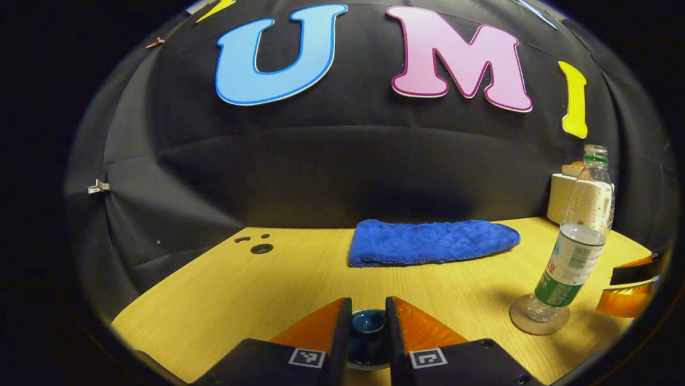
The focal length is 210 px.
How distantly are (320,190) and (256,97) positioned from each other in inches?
10.78

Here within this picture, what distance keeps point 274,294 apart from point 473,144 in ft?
1.590

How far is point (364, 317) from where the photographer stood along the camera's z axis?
4.55 inches

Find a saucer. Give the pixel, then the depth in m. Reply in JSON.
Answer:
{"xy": [368, 345], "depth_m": 0.090}

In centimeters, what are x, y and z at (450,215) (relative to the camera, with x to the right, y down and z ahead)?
(25.7, 5.8, 43.6)

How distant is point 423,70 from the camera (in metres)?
0.310

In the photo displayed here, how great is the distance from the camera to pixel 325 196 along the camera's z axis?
1.519 ft

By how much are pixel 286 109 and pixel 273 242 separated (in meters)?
0.345

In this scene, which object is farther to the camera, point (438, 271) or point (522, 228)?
point (522, 228)

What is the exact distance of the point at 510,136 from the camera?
0.331 meters

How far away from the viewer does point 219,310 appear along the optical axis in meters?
0.203

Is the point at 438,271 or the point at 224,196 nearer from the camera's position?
the point at 438,271

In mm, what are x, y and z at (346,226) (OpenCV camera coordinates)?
(10, 95, 497)

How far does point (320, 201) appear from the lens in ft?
1.548

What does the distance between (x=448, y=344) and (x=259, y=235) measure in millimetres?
535

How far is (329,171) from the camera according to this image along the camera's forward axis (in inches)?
16.91

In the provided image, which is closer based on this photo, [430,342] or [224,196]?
[430,342]

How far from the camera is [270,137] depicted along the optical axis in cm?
40.6
